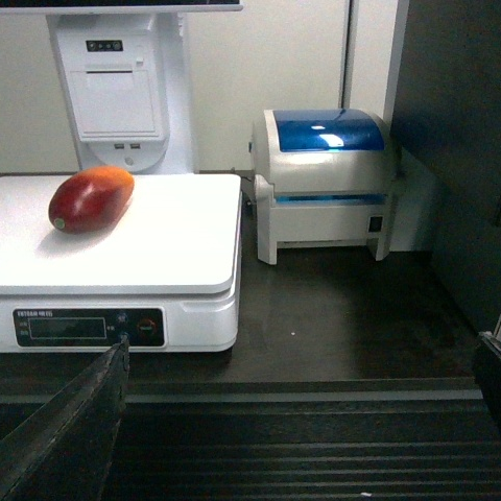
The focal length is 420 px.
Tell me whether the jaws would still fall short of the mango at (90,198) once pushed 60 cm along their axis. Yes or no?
no
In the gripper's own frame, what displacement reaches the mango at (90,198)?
You'd move 0.175 m to the left, 0.084 m down and 0.302 m forward.
